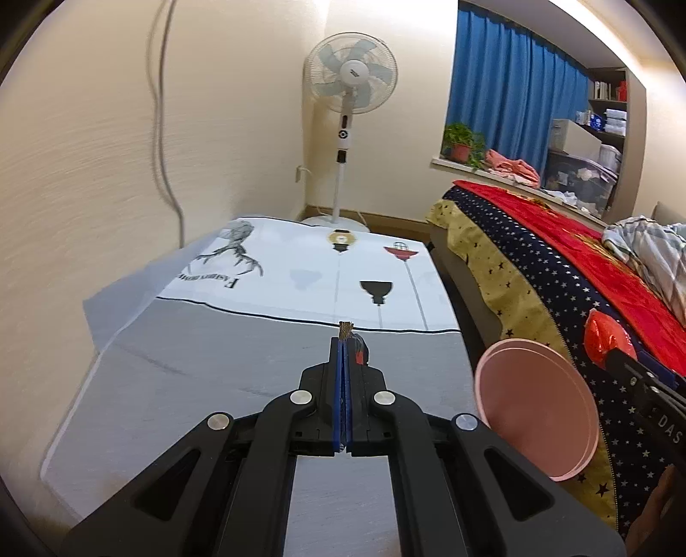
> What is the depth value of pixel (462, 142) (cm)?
Approximately 151.0 cm.
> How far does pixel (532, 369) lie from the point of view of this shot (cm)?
35.7 cm from the camera.
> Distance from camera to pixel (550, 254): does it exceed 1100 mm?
No
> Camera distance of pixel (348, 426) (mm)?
That's 74 mm.
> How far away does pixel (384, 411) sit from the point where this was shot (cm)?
Somewhere near 7.4 cm.
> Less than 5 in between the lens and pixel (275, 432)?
Yes
